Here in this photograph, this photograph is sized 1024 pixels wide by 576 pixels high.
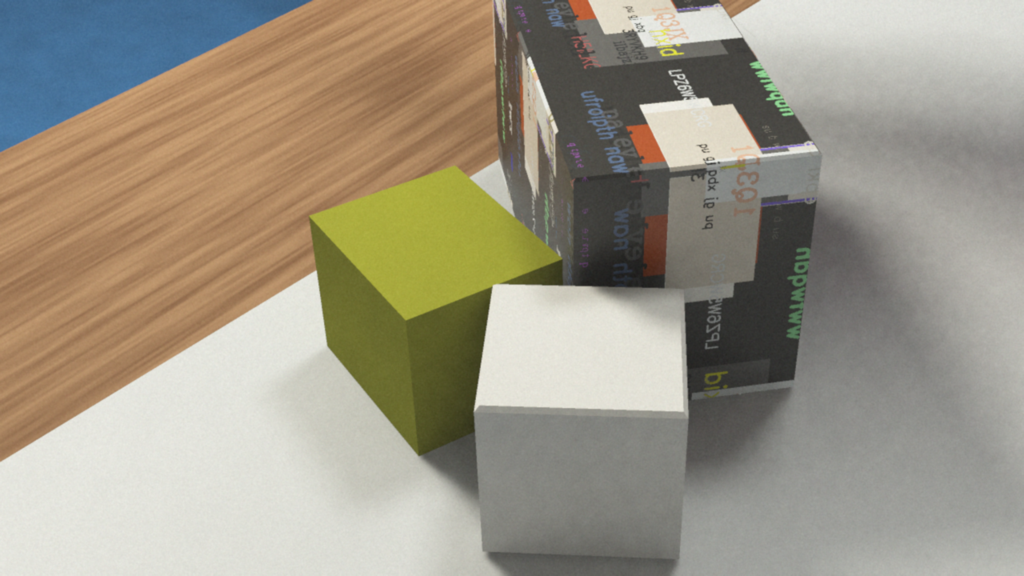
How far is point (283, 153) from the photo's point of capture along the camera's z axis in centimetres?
49.8

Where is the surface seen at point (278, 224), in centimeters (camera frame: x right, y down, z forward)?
(-7.9, -2.1, 46.1)

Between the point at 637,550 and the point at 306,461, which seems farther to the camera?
the point at 306,461

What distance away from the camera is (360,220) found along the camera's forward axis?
373 mm

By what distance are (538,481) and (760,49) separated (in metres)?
0.284

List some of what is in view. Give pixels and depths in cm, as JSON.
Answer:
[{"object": "block", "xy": [421, 295], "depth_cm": 34.5}, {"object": "cube", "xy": [582, 421], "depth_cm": 30.7}]

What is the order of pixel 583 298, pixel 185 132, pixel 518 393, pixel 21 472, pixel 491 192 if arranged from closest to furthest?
pixel 518 393
pixel 583 298
pixel 21 472
pixel 491 192
pixel 185 132

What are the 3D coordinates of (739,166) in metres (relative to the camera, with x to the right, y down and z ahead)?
(0.056, -0.030, 0.335)

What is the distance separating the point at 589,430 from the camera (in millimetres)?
309

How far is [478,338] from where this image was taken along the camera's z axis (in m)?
0.354

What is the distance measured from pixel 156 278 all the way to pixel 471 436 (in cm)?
13.0

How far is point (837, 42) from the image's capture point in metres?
0.550

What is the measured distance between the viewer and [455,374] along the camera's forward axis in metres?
0.357

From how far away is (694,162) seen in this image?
33.4cm

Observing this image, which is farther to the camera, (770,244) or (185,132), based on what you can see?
(185,132)

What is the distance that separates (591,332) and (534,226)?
0.087 m

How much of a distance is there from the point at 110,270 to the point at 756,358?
0.210 meters

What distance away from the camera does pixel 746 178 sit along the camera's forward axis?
33.7 centimetres
